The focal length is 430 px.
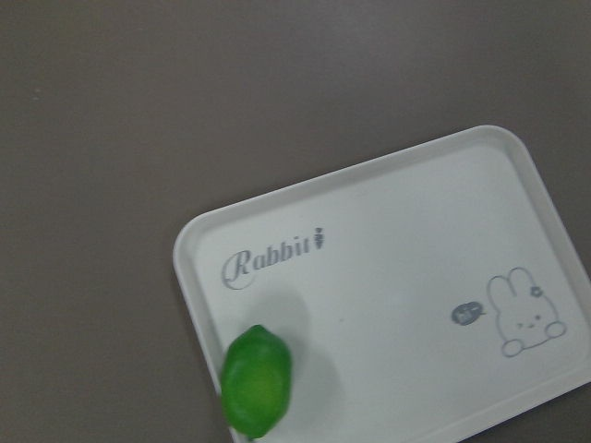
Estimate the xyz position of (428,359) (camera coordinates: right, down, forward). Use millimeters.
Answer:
(102, 105, 333)

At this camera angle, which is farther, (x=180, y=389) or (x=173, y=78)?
(x=173, y=78)

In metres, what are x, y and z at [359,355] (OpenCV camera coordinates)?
(0.049, 0.101, 0.329)

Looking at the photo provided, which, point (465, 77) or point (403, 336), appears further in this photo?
point (465, 77)

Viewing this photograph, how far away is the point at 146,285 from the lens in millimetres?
324

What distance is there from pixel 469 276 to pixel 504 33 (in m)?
0.231

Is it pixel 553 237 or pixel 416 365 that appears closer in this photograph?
pixel 416 365

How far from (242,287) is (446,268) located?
0.165m

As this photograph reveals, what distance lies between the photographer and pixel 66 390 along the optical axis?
30.5 centimetres

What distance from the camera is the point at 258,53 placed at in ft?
1.211

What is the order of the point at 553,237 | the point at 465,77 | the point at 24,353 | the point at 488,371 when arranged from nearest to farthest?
the point at 24,353 < the point at 488,371 < the point at 553,237 < the point at 465,77

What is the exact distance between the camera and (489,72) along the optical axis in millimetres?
389

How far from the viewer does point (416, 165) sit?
0.364 m

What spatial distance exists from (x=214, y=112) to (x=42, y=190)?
14.6 cm

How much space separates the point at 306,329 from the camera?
1.077ft

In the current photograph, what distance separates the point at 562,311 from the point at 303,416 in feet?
0.746

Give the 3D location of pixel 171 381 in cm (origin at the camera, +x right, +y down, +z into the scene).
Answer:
(-9.1, 11.5, 31.3)

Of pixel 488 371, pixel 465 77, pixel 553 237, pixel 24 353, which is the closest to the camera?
pixel 24 353

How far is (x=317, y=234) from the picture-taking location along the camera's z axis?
34.4 cm

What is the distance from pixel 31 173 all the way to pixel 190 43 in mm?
165

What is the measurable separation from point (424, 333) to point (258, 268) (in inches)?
5.50

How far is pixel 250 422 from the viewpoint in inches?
10.83

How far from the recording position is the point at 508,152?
37.3cm
